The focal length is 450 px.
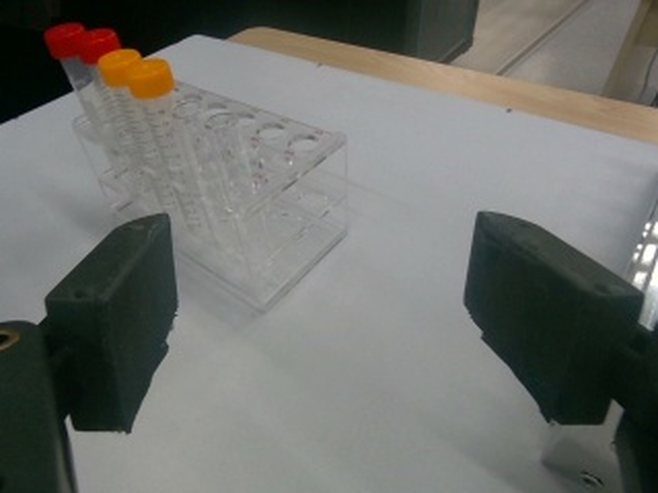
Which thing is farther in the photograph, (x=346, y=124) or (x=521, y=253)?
(x=346, y=124)

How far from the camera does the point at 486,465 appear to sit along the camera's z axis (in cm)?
18.9

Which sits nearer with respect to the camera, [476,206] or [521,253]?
[521,253]

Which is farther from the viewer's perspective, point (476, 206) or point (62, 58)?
point (476, 206)

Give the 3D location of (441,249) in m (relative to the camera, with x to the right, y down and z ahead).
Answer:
(0.067, 0.002, 0.278)

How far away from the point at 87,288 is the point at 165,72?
0.517 ft

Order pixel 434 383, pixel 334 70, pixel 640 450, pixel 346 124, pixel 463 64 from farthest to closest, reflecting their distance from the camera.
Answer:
pixel 463 64 → pixel 334 70 → pixel 346 124 → pixel 434 383 → pixel 640 450

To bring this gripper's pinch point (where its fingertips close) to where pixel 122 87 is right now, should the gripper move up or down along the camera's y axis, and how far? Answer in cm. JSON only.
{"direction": "up", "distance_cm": 8.4}

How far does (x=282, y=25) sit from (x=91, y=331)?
4.731 feet

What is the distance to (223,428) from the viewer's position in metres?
0.201

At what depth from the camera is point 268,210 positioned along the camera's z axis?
239 millimetres

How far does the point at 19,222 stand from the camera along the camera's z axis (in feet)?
1.016

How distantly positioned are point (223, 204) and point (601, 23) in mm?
2731

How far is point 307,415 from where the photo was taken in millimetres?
205

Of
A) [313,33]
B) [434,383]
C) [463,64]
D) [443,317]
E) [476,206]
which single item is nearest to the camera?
[434,383]

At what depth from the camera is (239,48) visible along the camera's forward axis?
52.3 centimetres

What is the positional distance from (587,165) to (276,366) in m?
0.263

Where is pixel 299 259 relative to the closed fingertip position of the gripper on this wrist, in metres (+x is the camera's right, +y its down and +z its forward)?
(-0.017, 0.001, 0.148)

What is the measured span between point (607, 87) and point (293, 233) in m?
1.543

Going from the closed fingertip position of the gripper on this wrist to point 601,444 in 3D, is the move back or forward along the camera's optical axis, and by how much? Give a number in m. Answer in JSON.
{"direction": "forward", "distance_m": 0.048}

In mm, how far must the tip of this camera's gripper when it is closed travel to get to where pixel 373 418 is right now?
117

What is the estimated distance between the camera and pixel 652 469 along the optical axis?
6.7 centimetres

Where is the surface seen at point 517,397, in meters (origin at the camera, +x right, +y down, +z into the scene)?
(0.085, 0.069, 0.210)

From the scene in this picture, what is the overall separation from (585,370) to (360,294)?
0.178 metres

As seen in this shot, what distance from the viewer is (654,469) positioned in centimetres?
6.7

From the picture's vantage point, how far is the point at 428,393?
21.2 cm

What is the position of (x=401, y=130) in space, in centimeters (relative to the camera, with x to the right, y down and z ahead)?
(5.9, -9.6, 37.6)
